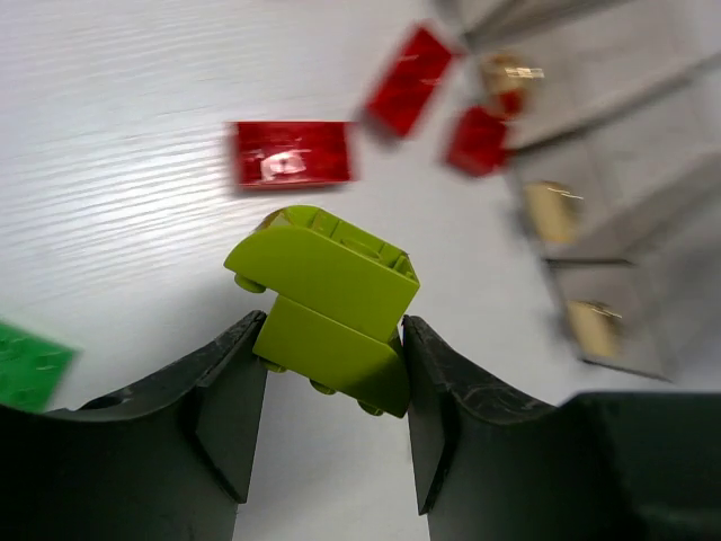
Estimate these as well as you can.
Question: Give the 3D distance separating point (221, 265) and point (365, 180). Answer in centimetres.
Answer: 9.4 centimetres

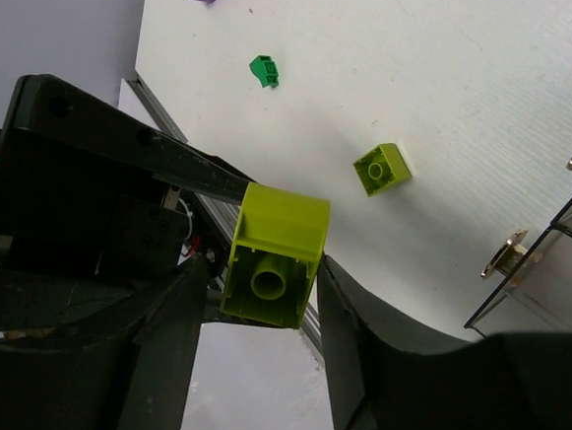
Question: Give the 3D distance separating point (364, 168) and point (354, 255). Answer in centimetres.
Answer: 9.1 centimetres

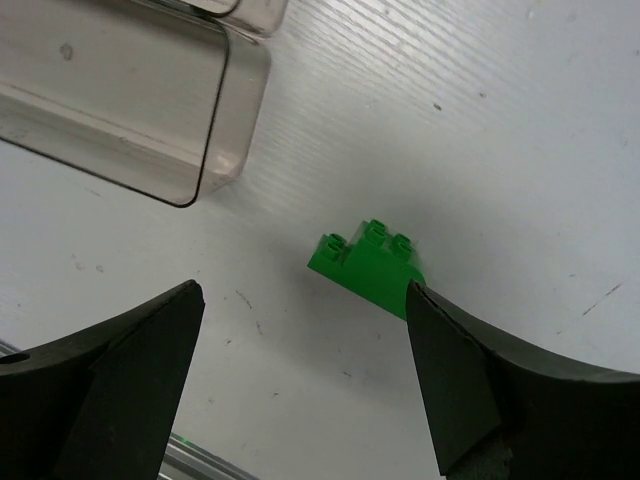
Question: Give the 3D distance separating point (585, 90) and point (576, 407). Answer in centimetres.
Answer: 18.9 centimetres

